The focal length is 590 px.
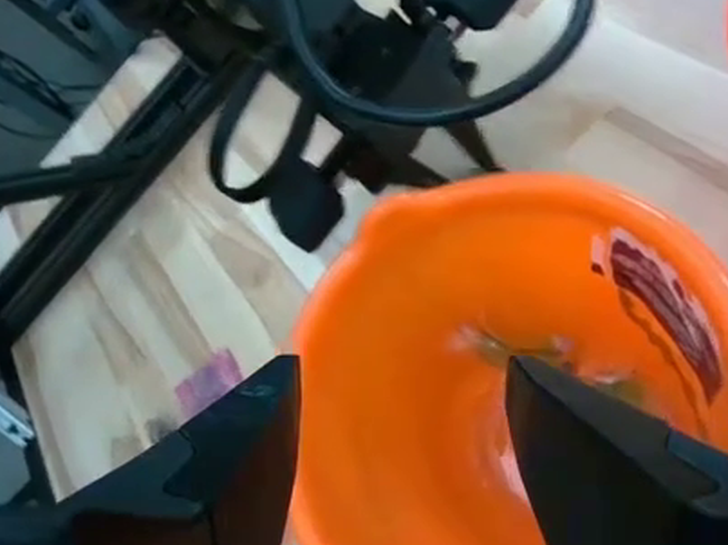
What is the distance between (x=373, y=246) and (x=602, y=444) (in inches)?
6.60

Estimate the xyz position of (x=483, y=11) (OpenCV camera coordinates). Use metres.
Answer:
(0.061, -0.133, 0.303)

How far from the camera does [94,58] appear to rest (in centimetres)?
202.7

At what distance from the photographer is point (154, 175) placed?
0.556m

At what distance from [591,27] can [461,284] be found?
22.5 cm

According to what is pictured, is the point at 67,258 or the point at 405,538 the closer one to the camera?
the point at 405,538

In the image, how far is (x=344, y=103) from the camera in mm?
263

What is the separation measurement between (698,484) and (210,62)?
0.545 m

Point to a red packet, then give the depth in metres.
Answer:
[658, 304], 0.208 metres

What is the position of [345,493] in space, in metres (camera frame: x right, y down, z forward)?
(-0.007, 0.089, 0.233)

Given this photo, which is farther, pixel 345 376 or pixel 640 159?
pixel 640 159

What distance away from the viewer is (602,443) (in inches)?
2.89

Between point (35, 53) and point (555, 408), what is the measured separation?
2.210 meters

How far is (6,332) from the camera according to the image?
579mm

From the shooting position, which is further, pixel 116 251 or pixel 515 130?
pixel 116 251

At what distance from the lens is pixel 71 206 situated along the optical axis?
1.918 feet

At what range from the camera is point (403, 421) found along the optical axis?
27.9cm

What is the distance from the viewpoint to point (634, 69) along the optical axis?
0.354 metres
